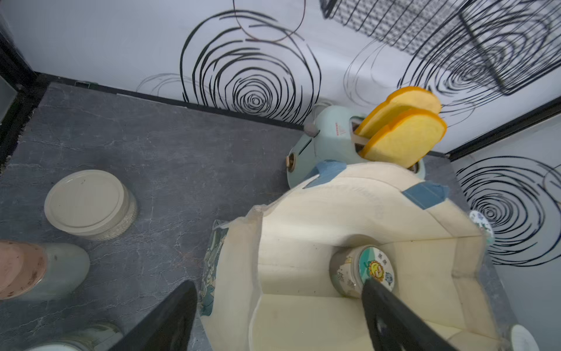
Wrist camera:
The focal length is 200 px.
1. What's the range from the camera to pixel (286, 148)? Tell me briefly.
Depth: 0.479 m.
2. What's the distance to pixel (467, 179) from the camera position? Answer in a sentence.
I'd say 0.703 m.
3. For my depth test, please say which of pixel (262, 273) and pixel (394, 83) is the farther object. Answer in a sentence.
Pixel (394, 83), it's more distant.
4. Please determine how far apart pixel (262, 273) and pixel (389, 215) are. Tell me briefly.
Straight line: 0.236 m.
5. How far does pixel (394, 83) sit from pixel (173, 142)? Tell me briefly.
Just about 0.508 m.
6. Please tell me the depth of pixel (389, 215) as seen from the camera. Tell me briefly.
Somewhere near 0.318 m.
